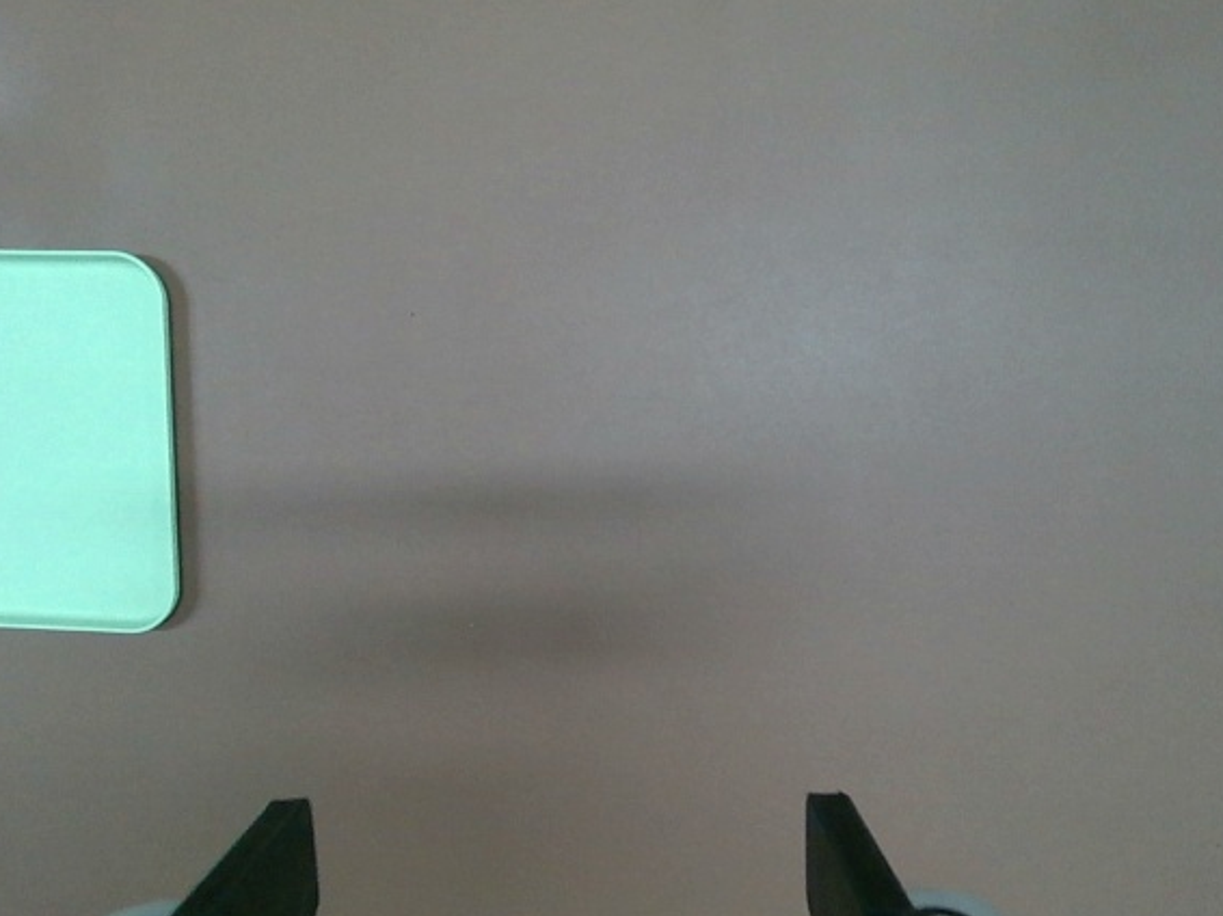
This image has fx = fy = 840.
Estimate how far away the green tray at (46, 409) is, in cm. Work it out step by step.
True span: about 26.5 cm
Opposite edges: (49, 253), (49, 627)
Span in pixels = 627 - 253 = 374 px
Depth = focal length * true span / span in pixels = 840 * 26.5 / 374 = 59.5 cm
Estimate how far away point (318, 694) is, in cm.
59.7
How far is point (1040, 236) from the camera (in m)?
0.523
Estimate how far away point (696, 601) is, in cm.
56.8
